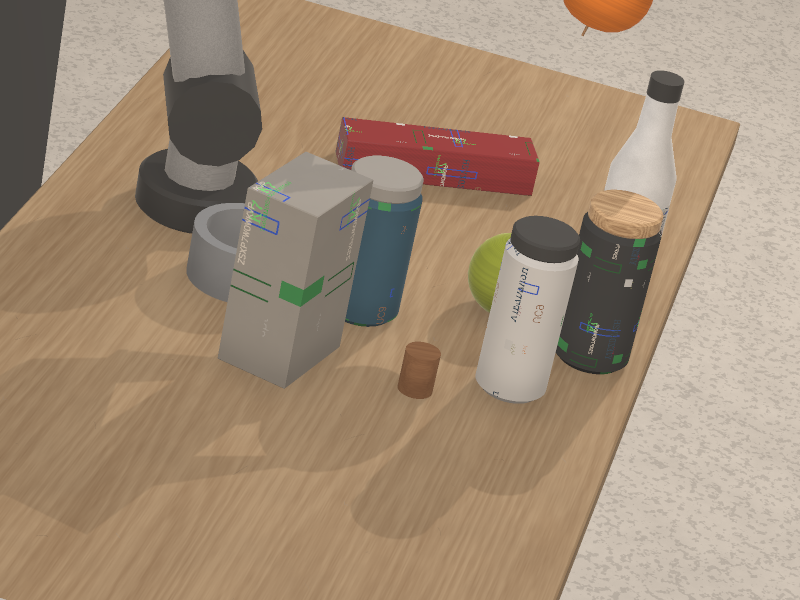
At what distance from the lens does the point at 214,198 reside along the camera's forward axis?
244.4 centimetres

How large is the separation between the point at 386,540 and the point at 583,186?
69.3 cm

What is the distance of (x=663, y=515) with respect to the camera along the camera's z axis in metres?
3.365

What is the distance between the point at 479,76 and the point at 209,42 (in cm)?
54.7

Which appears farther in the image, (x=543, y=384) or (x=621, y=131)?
(x=621, y=131)

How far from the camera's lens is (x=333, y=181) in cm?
223.0

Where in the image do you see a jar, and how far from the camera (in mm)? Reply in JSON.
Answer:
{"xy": [385, 239], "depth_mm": 2317}

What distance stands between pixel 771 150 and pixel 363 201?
7.255 feet

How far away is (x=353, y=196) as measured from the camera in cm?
222.2

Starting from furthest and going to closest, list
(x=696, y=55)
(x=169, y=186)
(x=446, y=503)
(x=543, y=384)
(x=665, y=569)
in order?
1. (x=696, y=55)
2. (x=665, y=569)
3. (x=169, y=186)
4. (x=543, y=384)
5. (x=446, y=503)

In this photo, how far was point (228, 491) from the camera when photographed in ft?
6.909

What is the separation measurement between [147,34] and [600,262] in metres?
2.108

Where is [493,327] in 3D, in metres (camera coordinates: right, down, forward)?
(0.078, 0.023, 2.275)

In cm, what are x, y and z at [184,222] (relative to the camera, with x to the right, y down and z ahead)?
(-19.4, -7.0, 244.3)

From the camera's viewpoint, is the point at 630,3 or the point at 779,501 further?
the point at 779,501

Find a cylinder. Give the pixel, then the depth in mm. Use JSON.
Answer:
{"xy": [419, 370], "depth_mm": 2263}

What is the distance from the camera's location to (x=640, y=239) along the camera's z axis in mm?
2304

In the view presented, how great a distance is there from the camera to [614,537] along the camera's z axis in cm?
330.1

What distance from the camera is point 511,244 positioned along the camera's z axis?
7.381 ft
